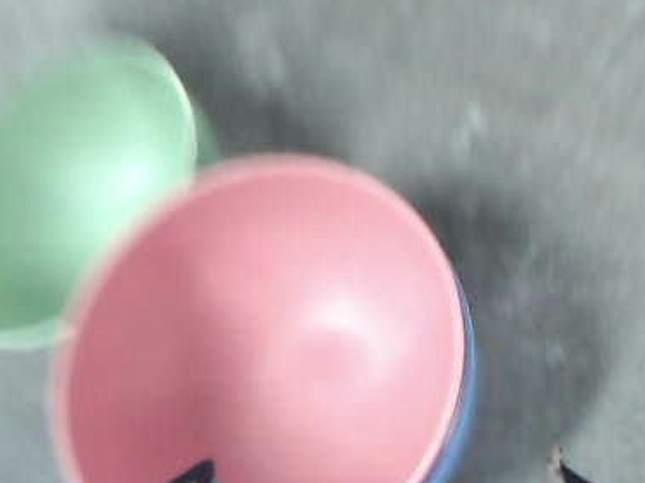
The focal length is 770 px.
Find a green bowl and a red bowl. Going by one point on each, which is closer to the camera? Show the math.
Green bowl: pixel (62, 214), depth ≈ 41.6 cm
Red bowl: pixel (267, 360), depth ≈ 35.0 cm
Comparison: 35.0 < 41.6
Closer to the camera: red bowl
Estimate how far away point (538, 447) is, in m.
0.32
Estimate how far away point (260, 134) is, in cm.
41.0
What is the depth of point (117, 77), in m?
0.37
